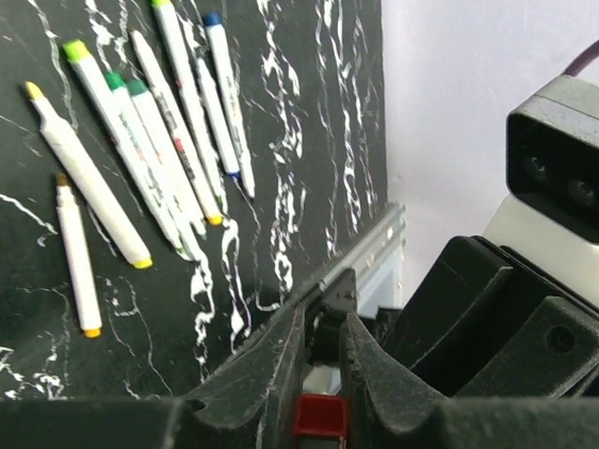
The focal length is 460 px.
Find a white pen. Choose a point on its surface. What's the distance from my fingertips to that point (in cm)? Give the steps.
Where the fingertips would meet: at (320, 318), depth ~ 14.9 cm
White pen: at (69, 212), depth ~ 22.9 cm
Ahead = object depth - fingertip depth = 22.9 - 14.9 = 8.0 cm
Right of the fingertips ~ -12.6 cm
Down from the fingertips ~ -4.3 cm
Distance = sqrt(ahead**2 + right**2 + down**2) = sqrt(8.0**2 + (-12.6)**2 + (-4.3)**2) = 15.5 cm
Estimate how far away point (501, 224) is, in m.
0.176
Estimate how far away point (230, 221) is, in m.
0.353
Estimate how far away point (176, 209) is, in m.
0.290
